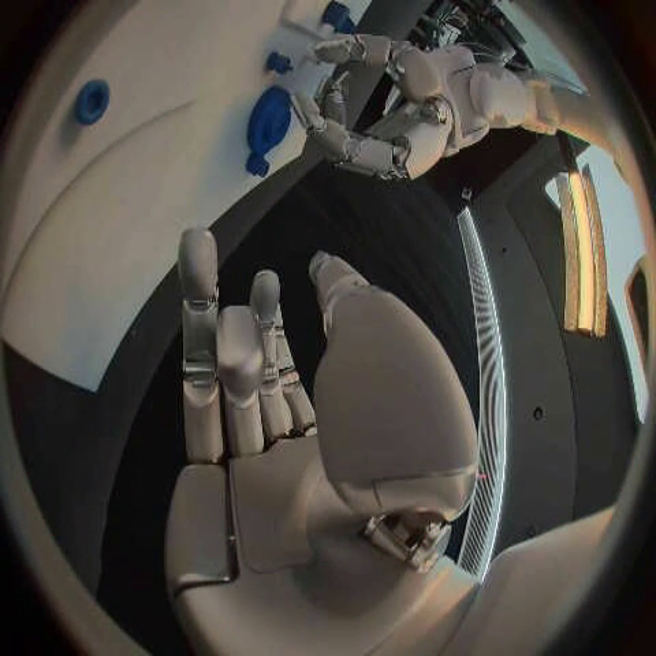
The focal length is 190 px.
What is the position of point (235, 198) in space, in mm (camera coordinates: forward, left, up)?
(182, 102, 119)

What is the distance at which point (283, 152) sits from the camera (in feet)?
0.72

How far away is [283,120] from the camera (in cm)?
14.2

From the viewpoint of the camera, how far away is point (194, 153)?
0.09 meters

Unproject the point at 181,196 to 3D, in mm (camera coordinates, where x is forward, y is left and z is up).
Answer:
(103, 109, 80)

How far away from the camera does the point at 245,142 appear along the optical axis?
0.14m

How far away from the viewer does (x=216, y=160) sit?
0.384ft

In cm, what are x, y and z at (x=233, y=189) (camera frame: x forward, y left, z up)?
(16.6, 9.9, 12.0)

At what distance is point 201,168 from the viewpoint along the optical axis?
107 millimetres

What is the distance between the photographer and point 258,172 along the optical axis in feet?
0.55

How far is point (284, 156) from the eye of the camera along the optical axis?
233mm

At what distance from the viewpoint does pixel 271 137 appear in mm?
143
